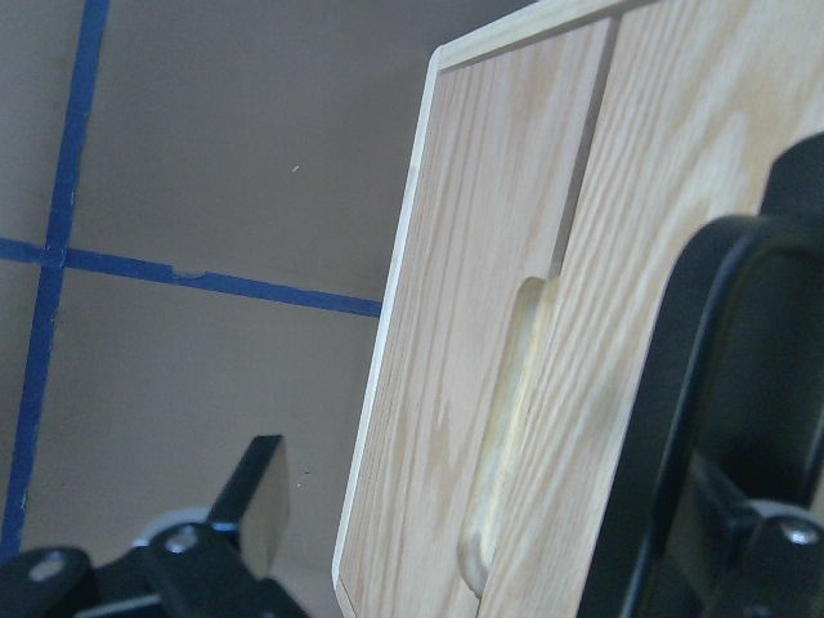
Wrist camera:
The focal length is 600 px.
> Hey, is the hand aimed at the handle at (502, 444) to within about 2.3 cm?
no
